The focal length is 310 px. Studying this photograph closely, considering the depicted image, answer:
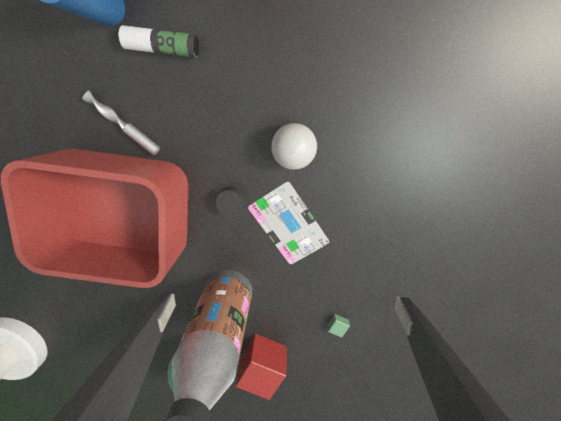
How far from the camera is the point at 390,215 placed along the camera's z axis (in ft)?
1.089

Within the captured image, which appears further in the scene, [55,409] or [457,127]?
[55,409]

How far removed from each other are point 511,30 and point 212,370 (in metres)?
0.385

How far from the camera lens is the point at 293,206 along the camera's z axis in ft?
1.088

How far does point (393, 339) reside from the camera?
392 millimetres

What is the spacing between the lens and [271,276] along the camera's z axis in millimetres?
365

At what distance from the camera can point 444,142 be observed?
0.303 meters

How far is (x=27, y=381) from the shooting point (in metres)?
0.441

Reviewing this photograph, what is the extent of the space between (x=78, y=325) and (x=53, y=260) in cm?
13.9

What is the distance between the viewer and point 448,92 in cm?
28.7

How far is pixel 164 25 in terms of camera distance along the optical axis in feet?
0.905

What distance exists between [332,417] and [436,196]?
0.351m

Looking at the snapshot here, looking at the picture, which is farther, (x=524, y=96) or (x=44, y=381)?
(x=44, y=381)

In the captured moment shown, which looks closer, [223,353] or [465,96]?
[223,353]

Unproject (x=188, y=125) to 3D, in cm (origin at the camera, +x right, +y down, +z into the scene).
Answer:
(-9.2, -8.5, 30.6)

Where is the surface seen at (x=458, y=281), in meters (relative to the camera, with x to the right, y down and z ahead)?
(0.208, 0.083, 0.358)

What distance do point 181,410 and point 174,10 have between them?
0.325 m
